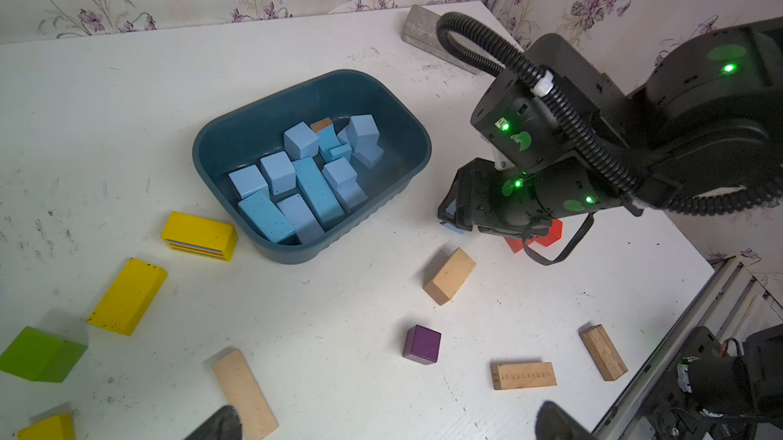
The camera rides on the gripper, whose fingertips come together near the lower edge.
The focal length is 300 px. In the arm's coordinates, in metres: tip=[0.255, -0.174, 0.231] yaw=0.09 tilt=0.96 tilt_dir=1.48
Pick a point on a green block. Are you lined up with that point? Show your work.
Green block: pixel (37, 354)
Spot straight below the gripper: (333, 414)
Offset right in the picture: about -0.226 m
Offset up in the picture: about 0.040 m
Picture right, in the arm's axes = (cos(yaw), sin(yaw)) = (cos(0.09), sin(0.09)) = (0.996, 0.090)
Picture up, in the arm's axes = (-sin(yaw), cos(yaw)) = (-0.090, 0.996)
Move = offset right * picture right + offset up * picture up = -0.226 * (0.996, 0.090) + 0.040 * (-0.090, 0.996) = (-0.229, 0.019) m
Target = tip + move = (0.255, -0.174) + (-0.229, 0.019) = (0.026, -0.155) m
Length of the move = sqrt((-0.229)^2 + 0.019^2) = 0.230 m
Lined up (within 0.02 m)? 0.230 >= 0.02, so no
